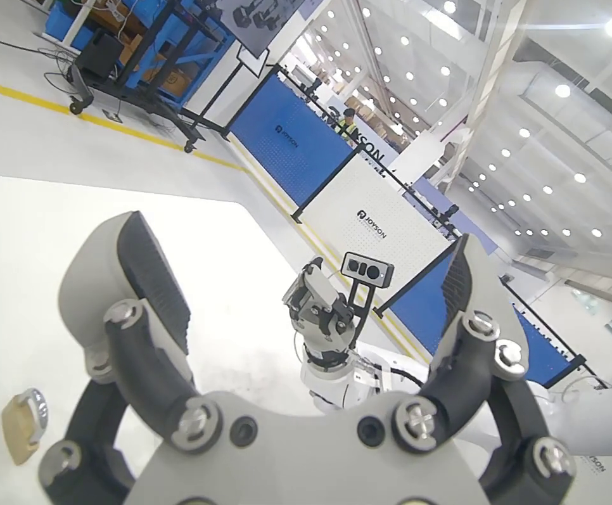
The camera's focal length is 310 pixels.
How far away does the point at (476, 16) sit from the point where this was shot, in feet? 13.6 feet
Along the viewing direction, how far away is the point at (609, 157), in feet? 13.5 feet
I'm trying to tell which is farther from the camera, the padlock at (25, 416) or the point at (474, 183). The point at (474, 183)
